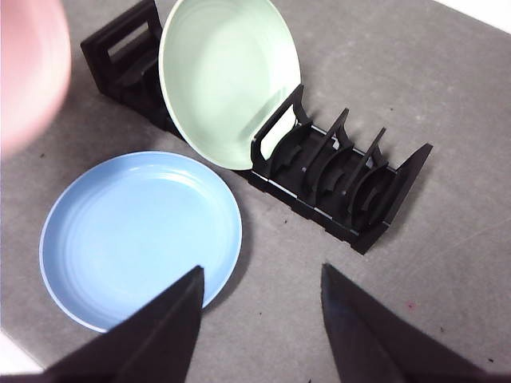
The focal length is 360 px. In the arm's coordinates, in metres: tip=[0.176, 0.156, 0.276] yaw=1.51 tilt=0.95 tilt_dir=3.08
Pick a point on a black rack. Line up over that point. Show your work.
Black rack: pixel (345, 187)
Where the gripper would land: (256, 372)
Error right in the picture ≈ 0.084 m
Error up in the picture ≈ 0.154 m
Picture right, in the arm's axes = (cos(yaw), sin(yaw)) = (cos(1.51), sin(1.51)) = (0.061, 0.998)
Picture up, in the arm's axes = (-sin(yaw), cos(yaw)) = (-0.998, 0.061)
Move = error right × picture right + error up × picture up = 0.084 × (0.061, 0.998) + 0.154 × (-0.998, 0.061) = (-0.149, 0.093) m
Goal = tip + move = (0.176, 0.156) + (-0.149, 0.093) = (0.027, 0.249) m
Length of the move = √((-0.149)² + 0.093²) = 0.176 m
Lined up already (within 0.02 m)? 0.176 ≥ 0.02, so no
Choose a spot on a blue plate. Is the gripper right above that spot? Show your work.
Blue plate: pixel (148, 215)
Where the gripper would land: (256, 372)
Error right in the picture ≈ -0.124 m
Error up in the picture ≈ 0.152 m
Picture right, in the arm's axes = (cos(yaw), sin(yaw)) = (cos(1.51), sin(1.51)) = (0.061, 0.998)
Picture up, in the arm's axes = (-sin(yaw), cos(yaw)) = (-0.998, 0.061)
Move = error right × picture right + error up × picture up = -0.124 × (0.061, 0.998) + 0.152 × (-0.998, 0.061) = (-0.159, -0.114) m
Goal = tip + move = (0.176, 0.156) + (-0.159, -0.114) = (0.017, 0.042) m
Length of the move = √((-0.159)² + (-0.114)²) = 0.196 m
Lined up (within 0.02 m)? 0.196 ≥ 0.02, so no
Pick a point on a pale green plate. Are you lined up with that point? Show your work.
Pale green plate: pixel (229, 67)
Where the gripper would land: (256, 372)
Error right in the picture ≈ -0.039 m
Error up in the picture ≈ 0.308 m
Picture right, in the arm's axes = (cos(yaw), sin(yaw)) = (cos(1.51), sin(1.51)) = (0.061, 0.998)
Picture up, in the arm's axes = (-sin(yaw), cos(yaw)) = (-0.998, 0.061)
Move = error right × picture right + error up × picture up = -0.039 × (0.061, 0.998) + 0.308 × (-0.998, 0.061) = (-0.310, -0.020) m
Goal = tip + move = (0.176, 0.156) + (-0.310, -0.020) = (-0.134, 0.136) m
Length of the move = √((-0.310)² + (-0.020)²) = 0.311 m
Lined up (within 0.02 m)? 0.311 ≥ 0.02, so no
